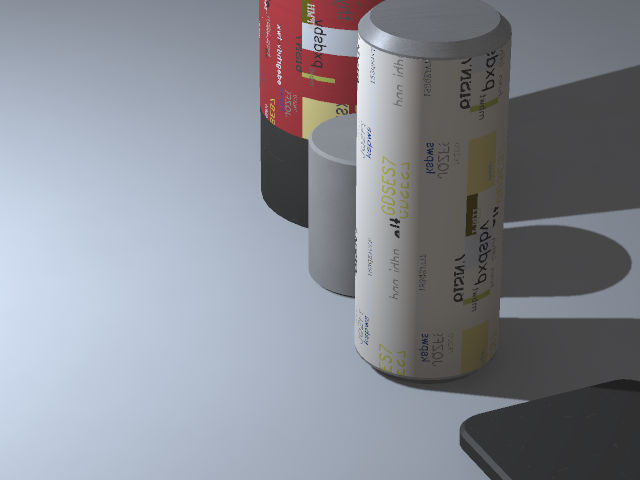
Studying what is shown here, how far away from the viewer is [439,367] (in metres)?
0.842

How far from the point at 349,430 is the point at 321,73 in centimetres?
16.6

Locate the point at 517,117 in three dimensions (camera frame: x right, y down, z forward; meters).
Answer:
(0.089, -0.055, 1.054)

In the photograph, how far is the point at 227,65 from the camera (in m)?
1.105

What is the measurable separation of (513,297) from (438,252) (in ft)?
0.311

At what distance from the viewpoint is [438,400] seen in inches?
33.05

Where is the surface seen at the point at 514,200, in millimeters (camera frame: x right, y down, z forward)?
(81, -17, 981)

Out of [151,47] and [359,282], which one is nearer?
[359,282]

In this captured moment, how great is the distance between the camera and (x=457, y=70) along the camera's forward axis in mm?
789

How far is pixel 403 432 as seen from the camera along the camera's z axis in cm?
82.1

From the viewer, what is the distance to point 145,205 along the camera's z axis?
0.976 meters

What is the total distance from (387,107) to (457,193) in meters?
0.039

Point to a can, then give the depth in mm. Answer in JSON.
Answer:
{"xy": [430, 186], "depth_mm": 808}

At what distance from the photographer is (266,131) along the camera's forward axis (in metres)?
0.961

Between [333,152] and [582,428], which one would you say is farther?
[333,152]

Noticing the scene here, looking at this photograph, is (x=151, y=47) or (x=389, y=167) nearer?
(x=389, y=167)

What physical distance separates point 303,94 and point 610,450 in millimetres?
215

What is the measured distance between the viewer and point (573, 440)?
2.628ft
